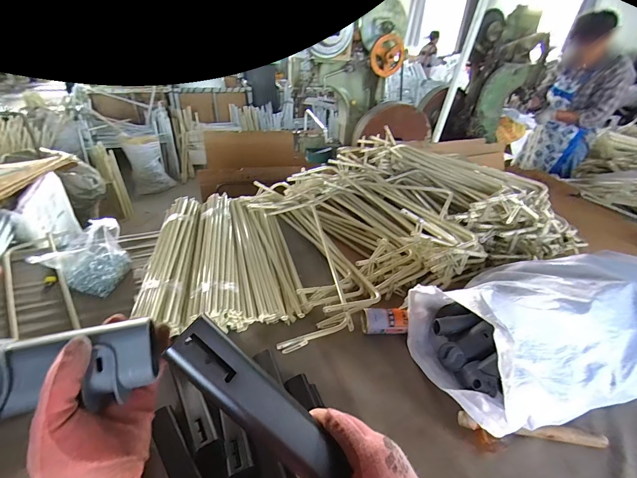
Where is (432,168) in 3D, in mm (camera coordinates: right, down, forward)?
(504, -311, 1436)

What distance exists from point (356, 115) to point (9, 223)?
157.6 cm

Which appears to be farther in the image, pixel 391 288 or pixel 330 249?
pixel 330 249

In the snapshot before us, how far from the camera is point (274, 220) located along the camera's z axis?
1338 mm

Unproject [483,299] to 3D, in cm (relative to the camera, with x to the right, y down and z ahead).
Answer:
(31.2, 11.4, 61.4)

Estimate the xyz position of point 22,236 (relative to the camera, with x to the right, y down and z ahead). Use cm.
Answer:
(-114.6, -1.1, 125.5)

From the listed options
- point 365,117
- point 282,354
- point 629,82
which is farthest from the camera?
point 629,82

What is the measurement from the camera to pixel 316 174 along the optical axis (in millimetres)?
1474

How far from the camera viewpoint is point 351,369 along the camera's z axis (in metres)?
0.78

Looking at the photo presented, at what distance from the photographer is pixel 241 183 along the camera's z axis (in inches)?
89.39

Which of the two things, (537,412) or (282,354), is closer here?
(537,412)

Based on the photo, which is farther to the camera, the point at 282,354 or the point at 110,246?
the point at 110,246

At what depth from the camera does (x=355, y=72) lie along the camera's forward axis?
5.263 feet

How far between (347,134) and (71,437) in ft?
5.78

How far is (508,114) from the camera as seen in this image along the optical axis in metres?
2.12

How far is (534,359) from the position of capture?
62.0cm

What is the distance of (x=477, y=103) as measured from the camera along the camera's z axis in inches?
79.19

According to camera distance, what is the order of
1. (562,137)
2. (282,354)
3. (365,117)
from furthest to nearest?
(562,137) → (365,117) → (282,354)

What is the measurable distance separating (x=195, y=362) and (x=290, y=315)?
2.112ft

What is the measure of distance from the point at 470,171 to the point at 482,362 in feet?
2.80

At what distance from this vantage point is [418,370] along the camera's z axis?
0.78 metres

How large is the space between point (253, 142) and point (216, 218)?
61.61 inches

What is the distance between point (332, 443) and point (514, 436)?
1.775ft
